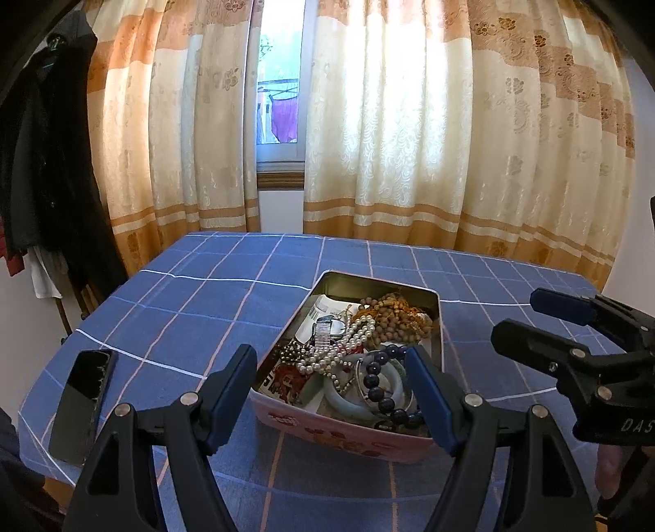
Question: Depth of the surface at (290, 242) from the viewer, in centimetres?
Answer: 50.1 cm

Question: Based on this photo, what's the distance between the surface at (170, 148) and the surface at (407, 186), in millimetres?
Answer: 857 mm

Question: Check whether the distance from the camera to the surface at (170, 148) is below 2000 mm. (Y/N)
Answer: Y

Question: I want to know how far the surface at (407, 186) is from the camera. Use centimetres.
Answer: 74.9 cm

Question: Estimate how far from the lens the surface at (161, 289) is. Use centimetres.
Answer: 34.2 cm

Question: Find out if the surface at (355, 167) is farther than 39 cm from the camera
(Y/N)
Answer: Y

